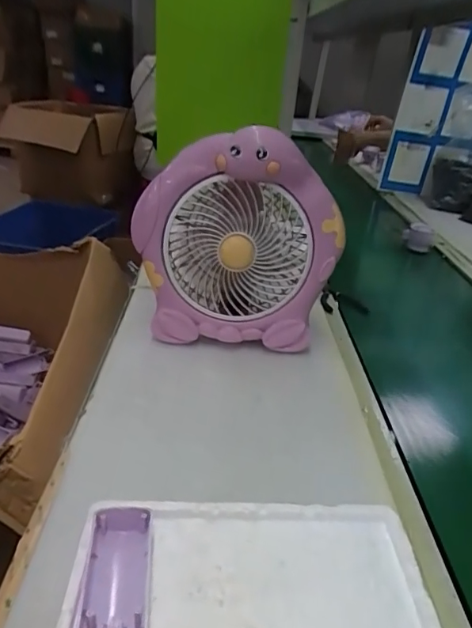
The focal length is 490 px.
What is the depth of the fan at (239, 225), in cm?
65.1
